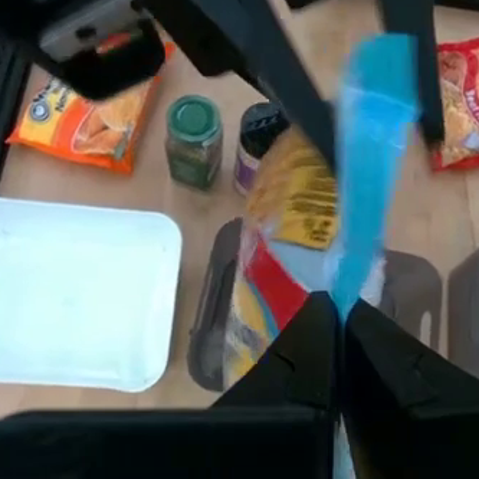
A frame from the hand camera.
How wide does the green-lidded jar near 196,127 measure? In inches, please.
roughly 1.8 in
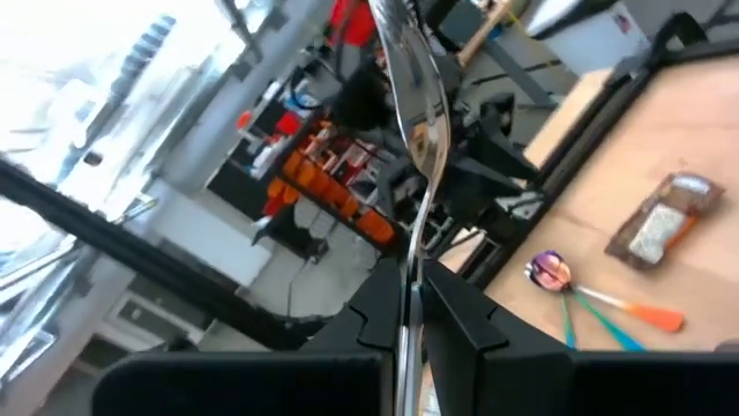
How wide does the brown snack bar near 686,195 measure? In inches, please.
roughly 2.3 in
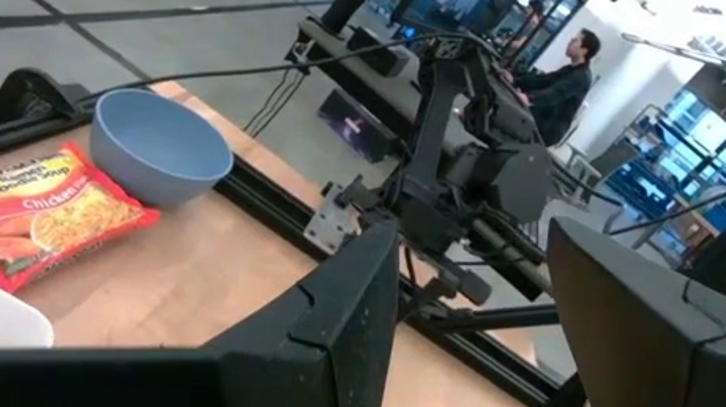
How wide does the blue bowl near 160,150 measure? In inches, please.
roughly 5.6 in
